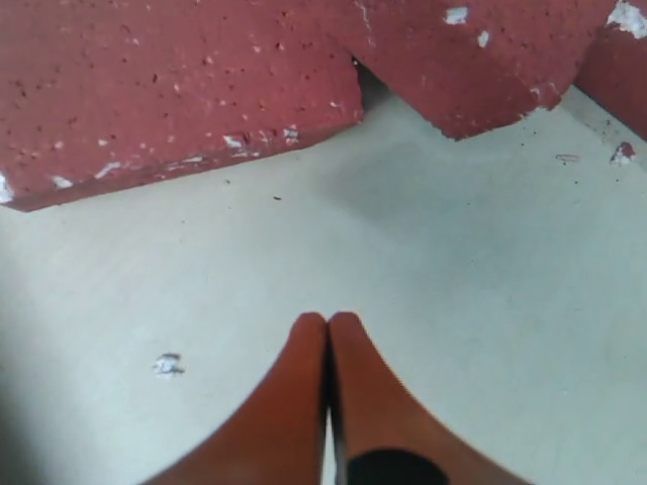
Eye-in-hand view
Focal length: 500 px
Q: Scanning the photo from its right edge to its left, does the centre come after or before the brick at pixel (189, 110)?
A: before
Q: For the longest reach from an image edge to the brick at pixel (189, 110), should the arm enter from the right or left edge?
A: right
